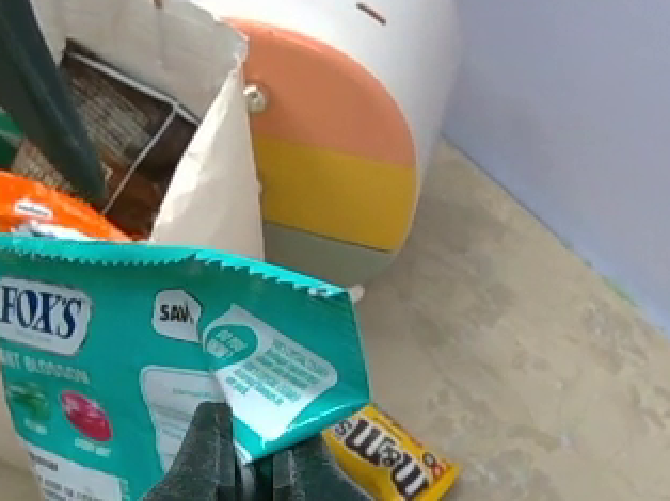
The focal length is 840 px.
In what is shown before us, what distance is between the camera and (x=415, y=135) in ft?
1.840

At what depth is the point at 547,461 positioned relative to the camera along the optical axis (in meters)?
0.624

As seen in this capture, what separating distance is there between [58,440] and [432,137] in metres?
0.450

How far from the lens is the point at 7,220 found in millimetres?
501

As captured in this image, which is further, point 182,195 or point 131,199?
point 131,199

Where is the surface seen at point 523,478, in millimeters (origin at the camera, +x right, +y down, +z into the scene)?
(137, 167, 613)

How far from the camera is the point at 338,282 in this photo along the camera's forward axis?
664 millimetres

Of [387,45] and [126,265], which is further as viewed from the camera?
[387,45]

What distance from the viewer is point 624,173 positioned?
0.713 metres

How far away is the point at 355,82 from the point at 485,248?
0.925 feet

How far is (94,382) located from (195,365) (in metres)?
0.035

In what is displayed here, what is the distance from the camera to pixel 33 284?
0.566 ft

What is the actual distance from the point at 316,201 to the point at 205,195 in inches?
8.57

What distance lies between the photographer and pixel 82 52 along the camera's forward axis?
1.717 feet

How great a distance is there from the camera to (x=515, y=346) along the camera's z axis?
2.282ft

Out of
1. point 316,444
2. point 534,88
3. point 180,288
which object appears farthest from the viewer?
point 534,88

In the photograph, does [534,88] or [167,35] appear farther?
[534,88]

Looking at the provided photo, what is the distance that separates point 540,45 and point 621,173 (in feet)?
0.420

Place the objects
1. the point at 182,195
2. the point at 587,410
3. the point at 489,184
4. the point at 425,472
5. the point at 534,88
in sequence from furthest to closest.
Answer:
the point at 489,184
the point at 534,88
the point at 587,410
the point at 425,472
the point at 182,195

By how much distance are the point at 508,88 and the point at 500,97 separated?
0.013 m

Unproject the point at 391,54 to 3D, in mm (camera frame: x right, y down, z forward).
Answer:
(35, -126, 561)

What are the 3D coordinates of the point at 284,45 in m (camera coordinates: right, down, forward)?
(-0.032, -0.125, 0.529)

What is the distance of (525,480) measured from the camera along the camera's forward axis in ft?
2.005
